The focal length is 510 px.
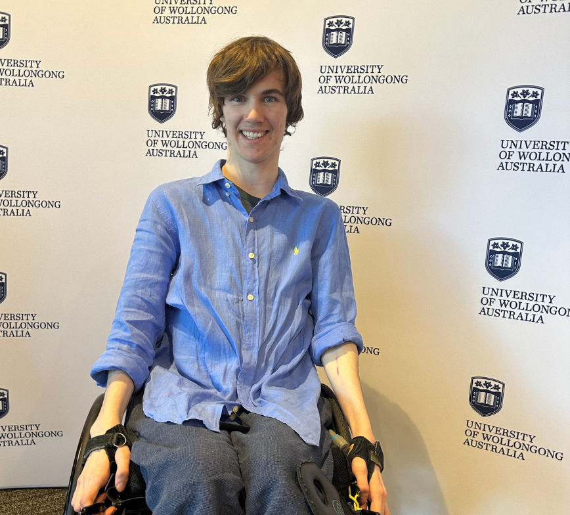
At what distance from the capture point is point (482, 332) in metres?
1.80

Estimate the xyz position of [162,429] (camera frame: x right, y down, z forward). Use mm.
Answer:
(-255, 360, 1056)

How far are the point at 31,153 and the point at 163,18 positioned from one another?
0.69 m

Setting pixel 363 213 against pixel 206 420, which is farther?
pixel 363 213

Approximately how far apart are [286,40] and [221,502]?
1.54 metres

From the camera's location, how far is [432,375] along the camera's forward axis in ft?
6.16

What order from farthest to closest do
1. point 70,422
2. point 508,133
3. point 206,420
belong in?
point 70,422
point 508,133
point 206,420

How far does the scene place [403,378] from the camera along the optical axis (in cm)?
192

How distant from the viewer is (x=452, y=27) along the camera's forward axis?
1.70 meters

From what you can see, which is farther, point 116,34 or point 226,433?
point 116,34

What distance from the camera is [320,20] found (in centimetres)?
180

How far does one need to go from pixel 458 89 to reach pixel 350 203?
53cm

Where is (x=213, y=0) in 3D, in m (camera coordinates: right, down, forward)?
(-0.26, -0.93, 1.84)

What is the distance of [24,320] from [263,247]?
3.80 feet

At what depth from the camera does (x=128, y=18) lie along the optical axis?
1831 millimetres

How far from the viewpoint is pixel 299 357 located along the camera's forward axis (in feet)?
4.24

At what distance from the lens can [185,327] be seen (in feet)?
4.10

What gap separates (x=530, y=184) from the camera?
168 centimetres

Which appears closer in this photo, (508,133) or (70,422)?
(508,133)

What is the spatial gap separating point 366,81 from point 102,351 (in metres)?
1.42

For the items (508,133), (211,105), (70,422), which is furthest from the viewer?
(70,422)

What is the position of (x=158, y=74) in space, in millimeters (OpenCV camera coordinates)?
(-465, -673, 1862)

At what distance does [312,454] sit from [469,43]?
1408 millimetres
